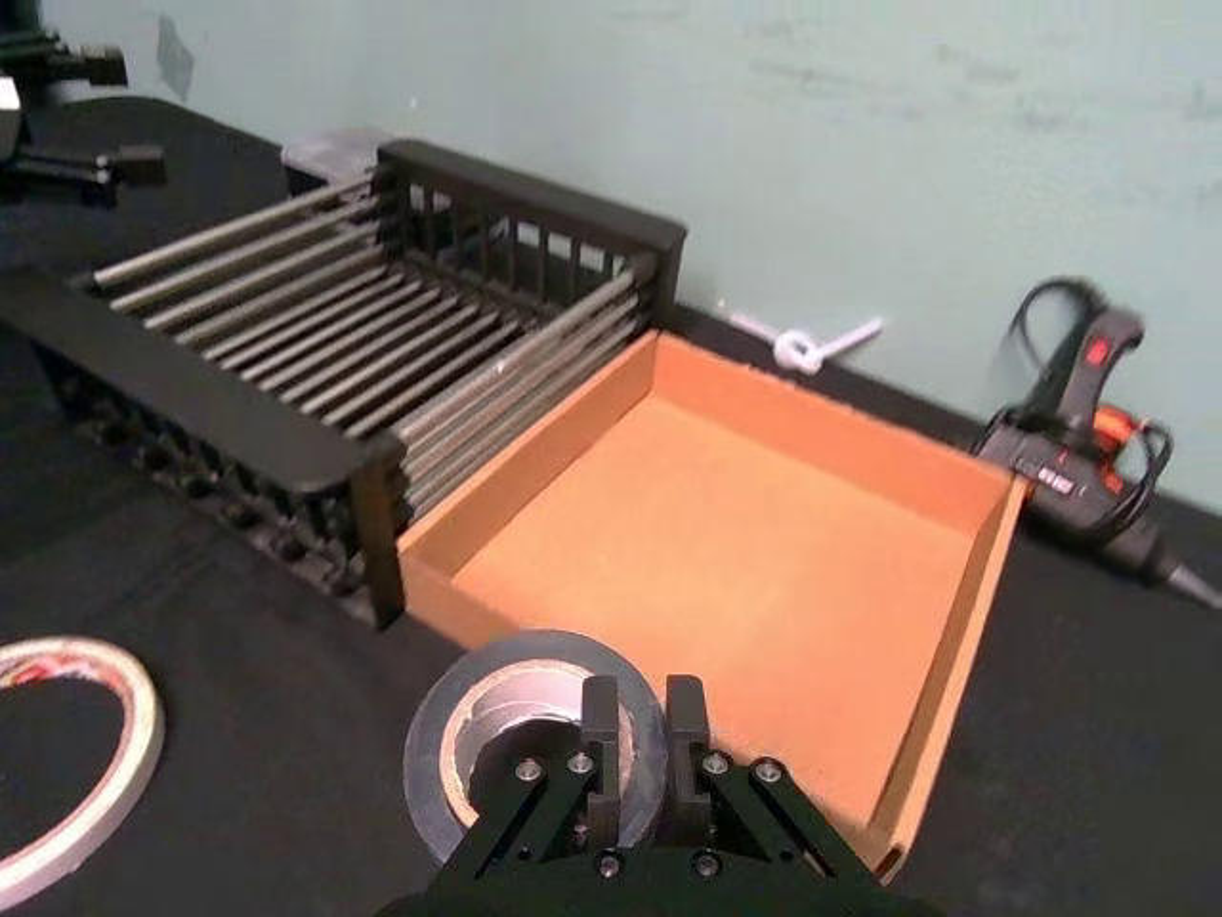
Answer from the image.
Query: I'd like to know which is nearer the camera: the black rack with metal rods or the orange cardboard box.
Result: orange cardboard box
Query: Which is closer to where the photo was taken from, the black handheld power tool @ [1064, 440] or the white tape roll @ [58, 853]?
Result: white tape roll
